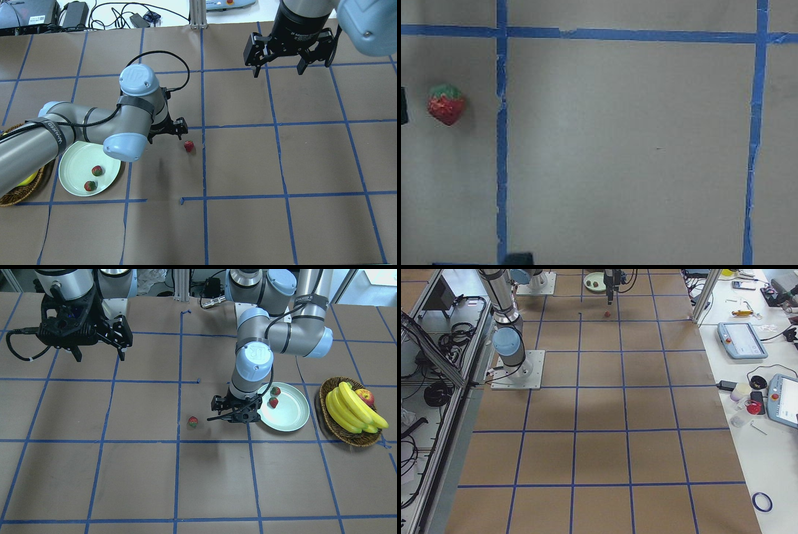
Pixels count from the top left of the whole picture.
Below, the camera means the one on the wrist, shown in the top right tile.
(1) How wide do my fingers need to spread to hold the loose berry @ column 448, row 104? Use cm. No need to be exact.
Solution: Approximately 4 centimeters.
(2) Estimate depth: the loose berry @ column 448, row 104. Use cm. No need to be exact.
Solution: Approximately 47 centimeters.
